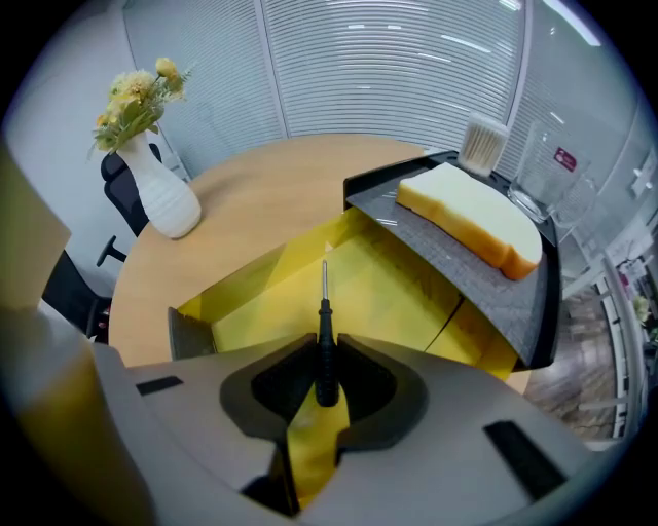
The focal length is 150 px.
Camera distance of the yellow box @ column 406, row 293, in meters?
Roughly 0.141 meters from the viewpoint.

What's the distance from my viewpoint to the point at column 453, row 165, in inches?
About 6.2 inches from the camera.

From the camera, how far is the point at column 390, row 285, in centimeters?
14.8 centimeters from the camera.

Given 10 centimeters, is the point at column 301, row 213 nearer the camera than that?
No.

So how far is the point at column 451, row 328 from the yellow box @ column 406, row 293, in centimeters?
5.6 centimeters

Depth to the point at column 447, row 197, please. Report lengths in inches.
Looks like 4.1 inches.

